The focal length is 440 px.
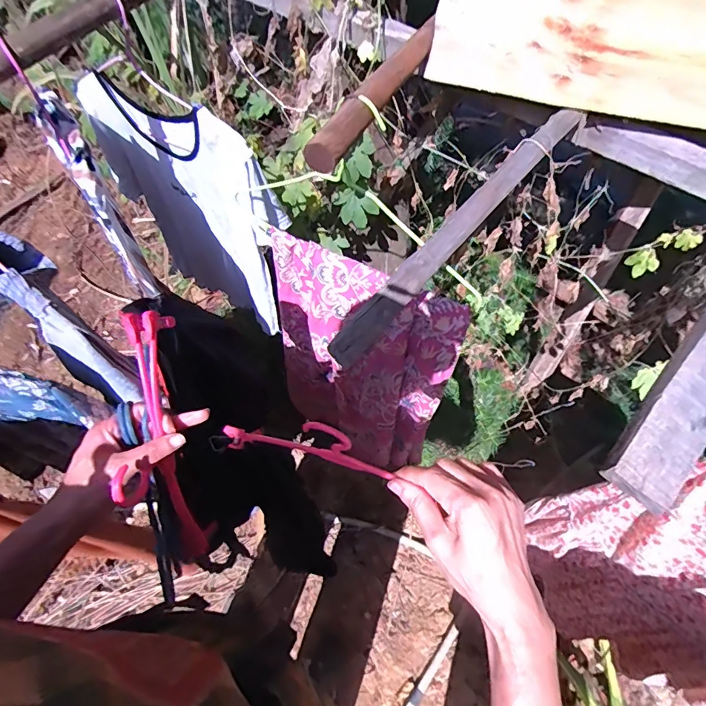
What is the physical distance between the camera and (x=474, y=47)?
22.31 inches

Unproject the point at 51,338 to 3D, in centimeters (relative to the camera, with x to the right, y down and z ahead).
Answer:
(-39.1, -1.9, 56.7)

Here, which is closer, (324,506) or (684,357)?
(684,357)

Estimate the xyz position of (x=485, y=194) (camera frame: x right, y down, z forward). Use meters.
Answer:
(0.150, -0.179, 0.494)

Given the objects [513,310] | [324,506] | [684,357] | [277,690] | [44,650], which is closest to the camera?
[44,650]

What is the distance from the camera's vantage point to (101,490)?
365 mm

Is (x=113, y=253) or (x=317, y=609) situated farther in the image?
(x=113, y=253)

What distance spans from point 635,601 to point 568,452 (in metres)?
0.645

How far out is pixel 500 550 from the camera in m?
0.287

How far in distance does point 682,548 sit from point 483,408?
730 millimetres

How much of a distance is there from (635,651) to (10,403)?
128.5 cm

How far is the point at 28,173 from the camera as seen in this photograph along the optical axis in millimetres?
1941

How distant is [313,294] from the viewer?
0.739 metres

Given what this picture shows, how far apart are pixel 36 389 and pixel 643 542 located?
891 mm

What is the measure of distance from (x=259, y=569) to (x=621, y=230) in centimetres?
126.8

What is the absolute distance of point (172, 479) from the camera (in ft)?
1.368

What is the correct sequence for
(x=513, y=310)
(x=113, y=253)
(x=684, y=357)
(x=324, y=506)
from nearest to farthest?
(x=684, y=357), (x=513, y=310), (x=324, y=506), (x=113, y=253)

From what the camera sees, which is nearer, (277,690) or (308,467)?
(277,690)

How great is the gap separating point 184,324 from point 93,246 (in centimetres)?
165.9

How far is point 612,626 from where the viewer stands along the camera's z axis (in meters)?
0.942

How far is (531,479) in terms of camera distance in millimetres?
1499

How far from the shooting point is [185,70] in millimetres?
1129

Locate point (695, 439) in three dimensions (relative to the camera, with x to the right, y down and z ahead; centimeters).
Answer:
(29.1, 7.3, 37.1)
